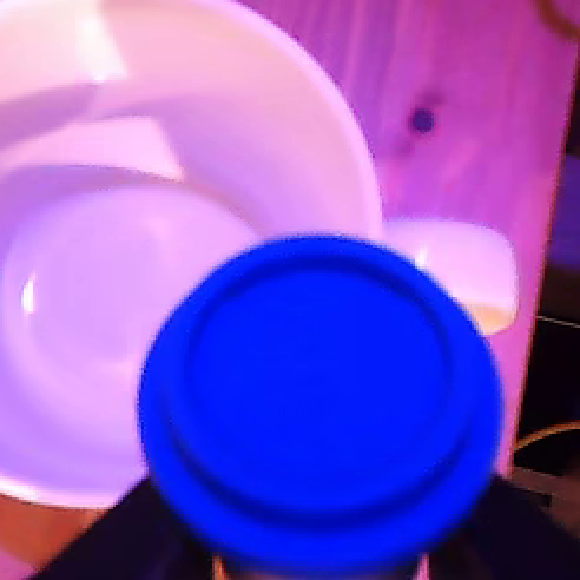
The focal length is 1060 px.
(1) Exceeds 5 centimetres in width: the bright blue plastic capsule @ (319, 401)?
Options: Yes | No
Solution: No
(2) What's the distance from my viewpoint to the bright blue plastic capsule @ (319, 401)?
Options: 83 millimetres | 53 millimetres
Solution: 83 millimetres
